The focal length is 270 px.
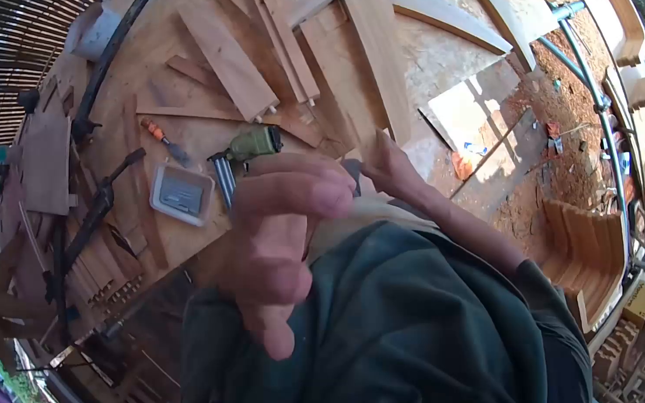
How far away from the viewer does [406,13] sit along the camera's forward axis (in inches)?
19.84

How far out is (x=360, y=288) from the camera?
25.1 cm

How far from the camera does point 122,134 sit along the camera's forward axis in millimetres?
547

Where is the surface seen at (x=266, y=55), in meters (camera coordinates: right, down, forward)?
(-0.130, -0.329, 0.536)

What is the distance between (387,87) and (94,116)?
0.803 meters

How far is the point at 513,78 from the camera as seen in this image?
1.288 metres

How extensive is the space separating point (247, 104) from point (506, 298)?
1.749ft

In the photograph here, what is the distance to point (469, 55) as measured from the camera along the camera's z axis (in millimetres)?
530

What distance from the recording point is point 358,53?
0.531 metres

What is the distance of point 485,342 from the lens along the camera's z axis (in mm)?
163

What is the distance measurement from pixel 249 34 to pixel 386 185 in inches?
18.28

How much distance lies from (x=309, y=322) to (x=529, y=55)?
80.7cm

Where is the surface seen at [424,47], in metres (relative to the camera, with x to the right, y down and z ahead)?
(0.241, -0.367, 0.531)

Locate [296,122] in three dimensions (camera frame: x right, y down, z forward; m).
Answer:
(-0.055, -0.167, 0.554)

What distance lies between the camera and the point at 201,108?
0.553 meters

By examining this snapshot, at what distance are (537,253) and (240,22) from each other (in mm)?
2100

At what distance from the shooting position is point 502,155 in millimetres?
1370
